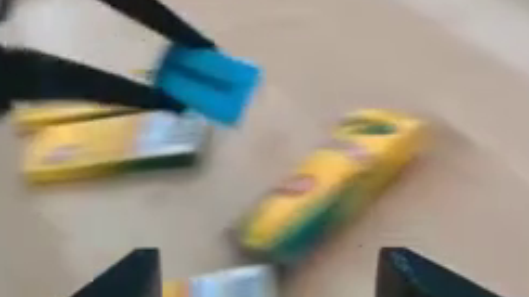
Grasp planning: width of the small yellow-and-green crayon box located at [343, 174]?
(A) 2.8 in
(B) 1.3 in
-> B
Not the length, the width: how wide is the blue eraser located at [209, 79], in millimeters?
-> 21 mm.
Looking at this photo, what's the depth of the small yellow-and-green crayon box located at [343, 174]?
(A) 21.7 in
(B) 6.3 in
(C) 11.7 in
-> C
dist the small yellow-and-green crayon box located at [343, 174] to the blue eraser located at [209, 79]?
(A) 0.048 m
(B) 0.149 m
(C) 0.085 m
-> C
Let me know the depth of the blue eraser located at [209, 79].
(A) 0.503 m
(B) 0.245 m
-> B
